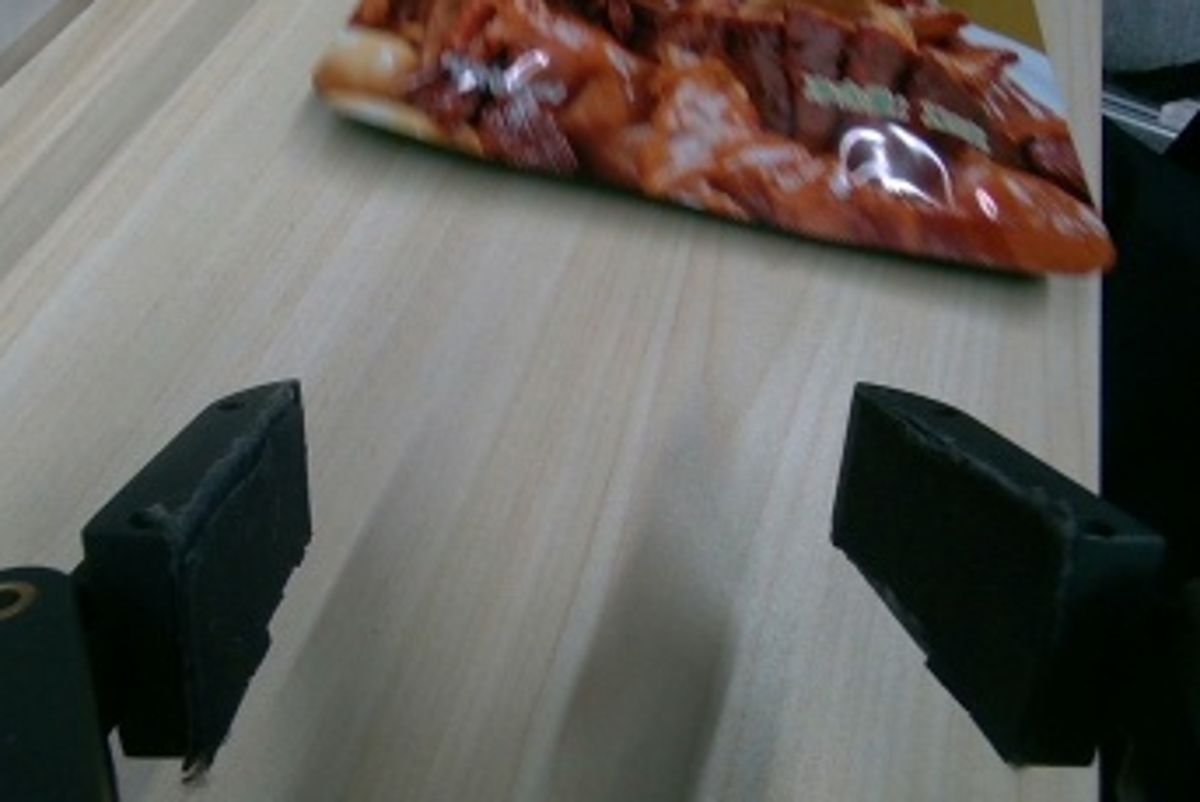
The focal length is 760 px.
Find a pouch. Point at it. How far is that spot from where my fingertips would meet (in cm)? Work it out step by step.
Where the fingertips would meet: at (572, 432), depth ≈ 11.4 cm
Pouch: at (743, 103), depth ≈ 15.7 cm
Ahead = object depth - fingertip depth = 15.7 - 11.4 = 4.3 cm
Right of the fingertips ≈ 3.9 cm
Down from the fingertips ≈ -6.5 cm
Total distance = √(ahead² + right² + down²) = √(4.3² + 3.9² + (-6.5)²) = 8.7 cm
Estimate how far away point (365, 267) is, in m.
0.143
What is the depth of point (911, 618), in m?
0.084
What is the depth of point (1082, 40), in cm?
19.7
